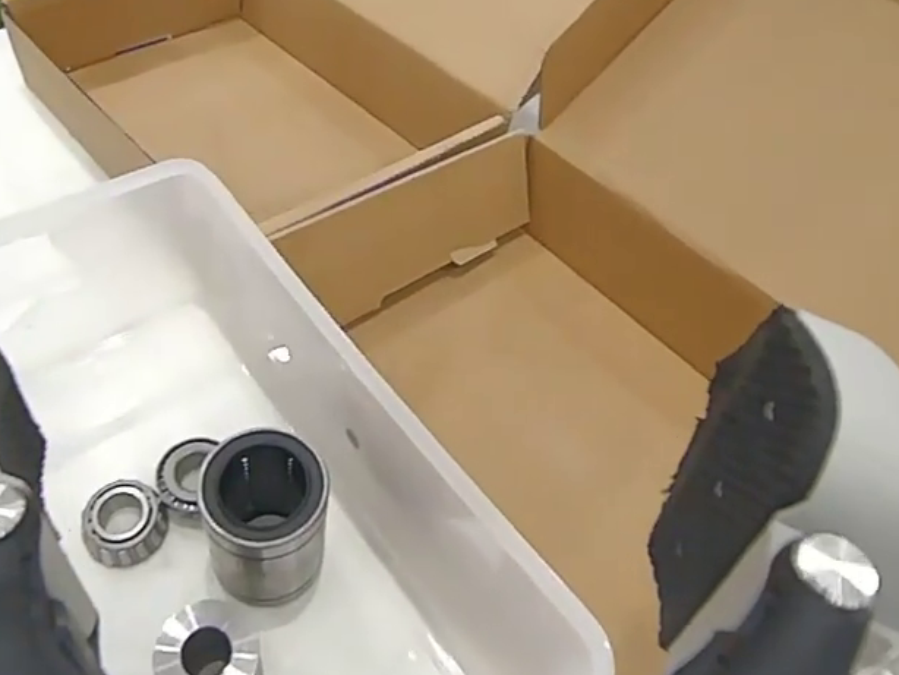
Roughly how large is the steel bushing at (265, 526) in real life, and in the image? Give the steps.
Actual span ~ 7.5 cm
Edges: (265, 429), (265, 603)
Span in the image = 603 - 429 = 174 px
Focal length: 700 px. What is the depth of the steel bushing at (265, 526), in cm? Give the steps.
Distance from the camera = focal length * actual span / span in the image = 700 * 7.5 / 174 = 30.2 cm
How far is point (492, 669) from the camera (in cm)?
28.6
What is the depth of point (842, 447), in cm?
7.6
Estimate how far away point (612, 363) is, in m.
0.41
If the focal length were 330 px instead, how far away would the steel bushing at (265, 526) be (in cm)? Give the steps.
Distance from the camera = focal length * actual span / span in the image = 330 * 7.5 / 174 = 14.2 cm
